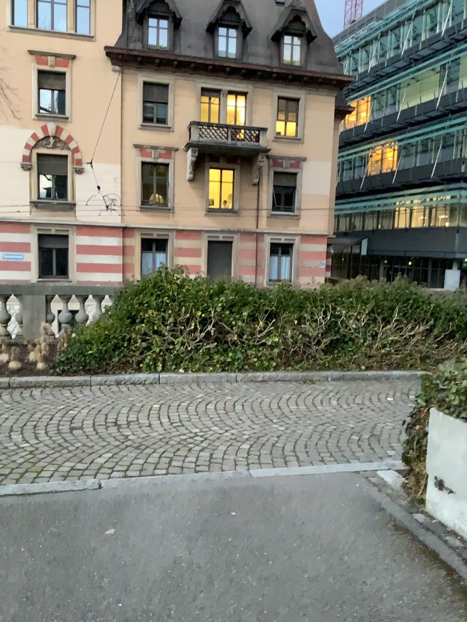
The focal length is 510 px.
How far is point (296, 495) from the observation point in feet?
11.1

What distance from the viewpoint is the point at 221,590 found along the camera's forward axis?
2316 millimetres

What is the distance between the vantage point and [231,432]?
468 centimetres

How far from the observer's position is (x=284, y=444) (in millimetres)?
4574

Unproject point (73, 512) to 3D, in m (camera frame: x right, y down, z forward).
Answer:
(-0.96, 1.25, 3.09)

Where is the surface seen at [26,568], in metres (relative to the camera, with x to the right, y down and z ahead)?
(-1.00, 1.29, 2.50)

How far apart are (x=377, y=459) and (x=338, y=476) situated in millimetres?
835

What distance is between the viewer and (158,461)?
4078mm

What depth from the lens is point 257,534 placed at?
293 cm

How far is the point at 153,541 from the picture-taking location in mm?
2801

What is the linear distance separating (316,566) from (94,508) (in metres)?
1.38

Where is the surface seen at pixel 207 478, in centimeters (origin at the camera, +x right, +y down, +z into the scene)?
(-18, 124, 365)

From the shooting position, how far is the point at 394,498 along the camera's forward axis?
3.37 m

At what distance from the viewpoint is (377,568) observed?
2.66 m
